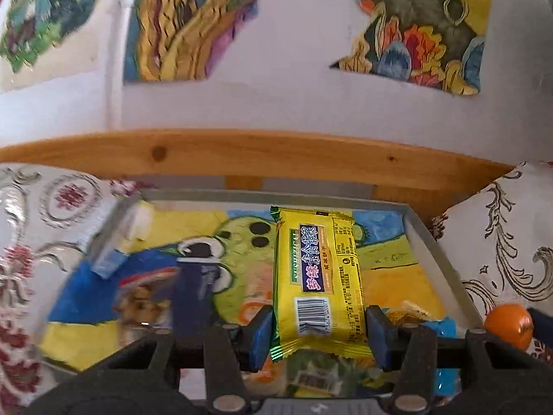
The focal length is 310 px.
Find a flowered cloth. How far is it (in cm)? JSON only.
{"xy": [534, 240], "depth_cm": 27.3}
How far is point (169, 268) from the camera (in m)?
0.28
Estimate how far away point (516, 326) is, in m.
0.15
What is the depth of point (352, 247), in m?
0.19
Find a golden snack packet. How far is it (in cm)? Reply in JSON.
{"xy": [318, 299], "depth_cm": 15.6}
